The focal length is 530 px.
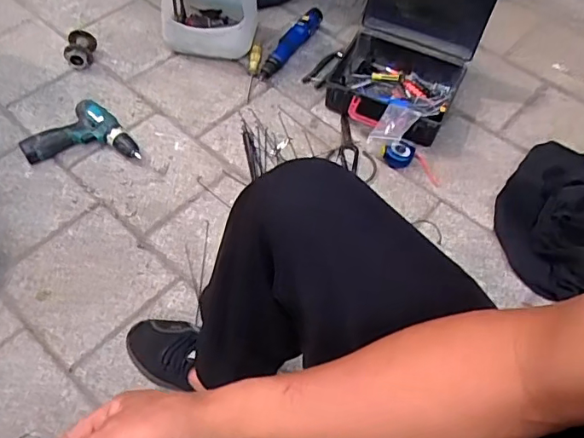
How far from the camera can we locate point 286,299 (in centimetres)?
52.8

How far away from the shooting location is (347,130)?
1205 mm

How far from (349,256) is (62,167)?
801 millimetres

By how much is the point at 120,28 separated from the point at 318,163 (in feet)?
3.250

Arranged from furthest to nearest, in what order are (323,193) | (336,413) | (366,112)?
(366,112)
(323,193)
(336,413)

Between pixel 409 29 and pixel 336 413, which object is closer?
pixel 336 413

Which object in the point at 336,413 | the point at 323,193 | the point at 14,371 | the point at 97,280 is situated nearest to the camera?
the point at 336,413

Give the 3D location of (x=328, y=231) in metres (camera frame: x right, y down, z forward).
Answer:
(0.035, 0.012, 0.513)

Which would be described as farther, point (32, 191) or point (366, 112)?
point (366, 112)

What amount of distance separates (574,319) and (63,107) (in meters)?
1.124

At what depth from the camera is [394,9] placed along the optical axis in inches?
47.46

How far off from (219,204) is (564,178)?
71.9cm

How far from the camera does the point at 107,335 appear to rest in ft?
3.000

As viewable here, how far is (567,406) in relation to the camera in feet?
1.161

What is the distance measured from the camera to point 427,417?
1.249 ft

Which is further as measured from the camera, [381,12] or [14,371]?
[381,12]

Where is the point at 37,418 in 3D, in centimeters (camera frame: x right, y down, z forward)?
(-40.2, 31.6, 83.1)

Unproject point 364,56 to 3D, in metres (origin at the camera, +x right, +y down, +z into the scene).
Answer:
(0.177, -0.397, 1.283)

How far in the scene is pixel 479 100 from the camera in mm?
1271

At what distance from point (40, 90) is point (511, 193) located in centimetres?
105.5

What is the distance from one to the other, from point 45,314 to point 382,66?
0.941 m

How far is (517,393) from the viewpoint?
36.0cm

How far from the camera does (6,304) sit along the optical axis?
3.039ft
